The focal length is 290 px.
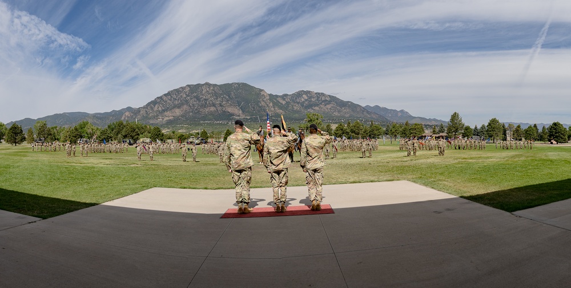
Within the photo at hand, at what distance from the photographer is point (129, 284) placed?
3.50 meters

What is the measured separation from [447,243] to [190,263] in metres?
4.01

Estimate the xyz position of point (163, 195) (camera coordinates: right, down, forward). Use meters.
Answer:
(-4.02, 1.69, 9.41)

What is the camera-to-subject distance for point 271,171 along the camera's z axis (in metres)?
7.25

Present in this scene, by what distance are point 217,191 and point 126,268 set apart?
633 centimetres

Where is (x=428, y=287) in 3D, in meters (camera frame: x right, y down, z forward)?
(1.66, 1.67, 3.32)

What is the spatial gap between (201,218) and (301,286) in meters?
3.79

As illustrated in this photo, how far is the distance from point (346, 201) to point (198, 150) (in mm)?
53285

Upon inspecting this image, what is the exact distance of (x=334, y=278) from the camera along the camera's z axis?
359 cm

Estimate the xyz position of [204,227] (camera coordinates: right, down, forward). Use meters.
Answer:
(-1.66, 1.71, 5.86)

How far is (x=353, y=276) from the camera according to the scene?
3.62 m

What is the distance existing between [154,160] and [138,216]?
24501 millimetres

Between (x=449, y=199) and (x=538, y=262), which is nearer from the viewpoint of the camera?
(x=538, y=262)

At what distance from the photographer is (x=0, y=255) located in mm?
4191

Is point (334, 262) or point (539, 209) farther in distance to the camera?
point (539, 209)

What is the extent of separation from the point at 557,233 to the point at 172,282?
6.01 meters

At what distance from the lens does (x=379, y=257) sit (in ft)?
13.6

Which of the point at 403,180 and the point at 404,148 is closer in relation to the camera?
the point at 403,180

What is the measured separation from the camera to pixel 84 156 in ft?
109

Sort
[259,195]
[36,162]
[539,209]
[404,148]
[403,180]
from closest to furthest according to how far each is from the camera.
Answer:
[539,209] → [259,195] → [403,180] → [36,162] → [404,148]

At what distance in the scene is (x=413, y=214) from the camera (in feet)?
21.0

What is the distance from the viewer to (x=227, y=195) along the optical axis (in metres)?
9.32

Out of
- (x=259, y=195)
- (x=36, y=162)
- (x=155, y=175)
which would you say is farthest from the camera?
(x=36, y=162)
